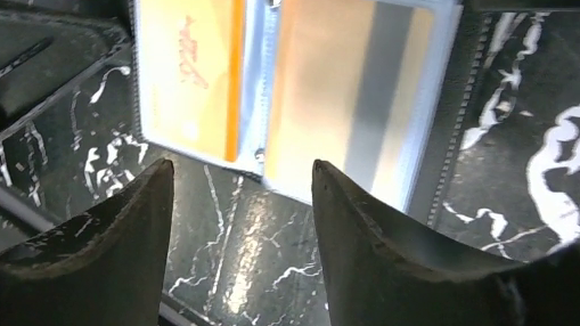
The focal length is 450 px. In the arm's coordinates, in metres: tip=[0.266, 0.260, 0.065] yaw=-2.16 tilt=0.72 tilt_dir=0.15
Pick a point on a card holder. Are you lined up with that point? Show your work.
Card holder: at (274, 67)
Going straight down, the gripper lands at: (308, 122)
Offset right in the picture: about -0.016 m
Offset up in the picture: about 0.023 m
Picture right, in the arm's axes = (cos(yaw), sin(yaw)) = (cos(-2.16), sin(-2.16)) = (-0.556, -0.831)
Picture up, in the arm's axes = (-sin(yaw), cos(yaw)) = (0.831, -0.556)
Move = offset right * picture right + offset up * picture up = -0.016 * (-0.556, -0.831) + 0.023 * (0.831, -0.556) = (0.028, 0.001) m
New position = tip + move = (0.266, 0.260) + (0.028, 0.001) = (0.294, 0.261) m
Distance to move = sqrt(0.028^2 + 0.001^2) = 0.028 m
Lined up (within 0.02 m)? 0.028 >= 0.02, so no
